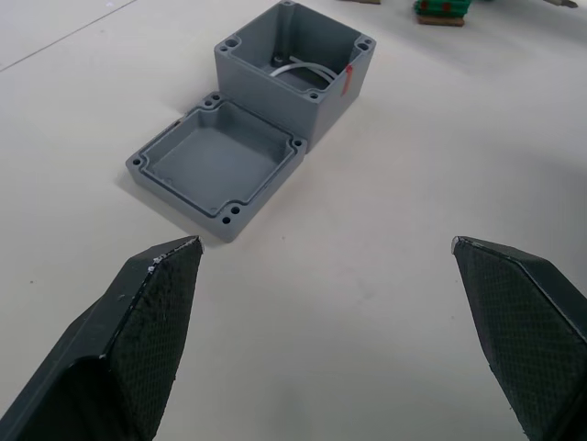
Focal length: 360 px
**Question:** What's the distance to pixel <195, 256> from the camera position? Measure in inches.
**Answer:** Looks like 3.8 inches.

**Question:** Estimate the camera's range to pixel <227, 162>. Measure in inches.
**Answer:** Estimated at 8.5 inches.

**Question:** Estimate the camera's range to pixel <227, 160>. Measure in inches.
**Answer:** 8.6 inches or so.

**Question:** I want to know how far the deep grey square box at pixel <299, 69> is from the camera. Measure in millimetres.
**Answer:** I'd estimate 265 millimetres.

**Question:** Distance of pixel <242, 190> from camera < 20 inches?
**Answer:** yes

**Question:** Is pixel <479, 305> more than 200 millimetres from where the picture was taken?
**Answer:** no

